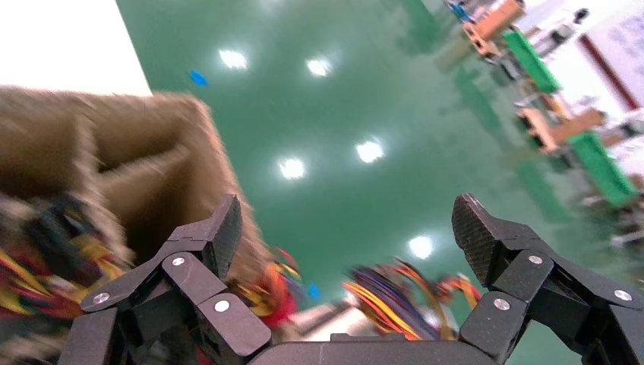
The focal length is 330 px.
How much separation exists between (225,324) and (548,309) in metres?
0.090

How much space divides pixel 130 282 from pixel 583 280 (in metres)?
0.126

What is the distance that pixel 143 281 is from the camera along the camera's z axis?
92mm

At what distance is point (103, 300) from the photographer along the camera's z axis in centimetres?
8.5

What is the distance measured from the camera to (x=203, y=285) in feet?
0.291

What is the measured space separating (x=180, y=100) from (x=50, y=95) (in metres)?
0.094

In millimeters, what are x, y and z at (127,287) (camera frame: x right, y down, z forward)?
(-54, 28, 90)

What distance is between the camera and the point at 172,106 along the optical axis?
0.303 m

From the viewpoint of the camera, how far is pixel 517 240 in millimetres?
109

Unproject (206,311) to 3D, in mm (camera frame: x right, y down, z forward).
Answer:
(-29, 30, 80)

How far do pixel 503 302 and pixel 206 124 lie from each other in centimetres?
29.5

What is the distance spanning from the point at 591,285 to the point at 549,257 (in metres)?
0.012

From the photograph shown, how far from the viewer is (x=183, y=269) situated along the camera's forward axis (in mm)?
95

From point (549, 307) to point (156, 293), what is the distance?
113 mm

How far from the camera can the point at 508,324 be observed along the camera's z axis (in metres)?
0.074

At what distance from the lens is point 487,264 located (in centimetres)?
11.6

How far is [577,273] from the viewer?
0.093m

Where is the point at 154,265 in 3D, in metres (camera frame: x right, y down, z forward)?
(-0.051, 0.024, 0.099)
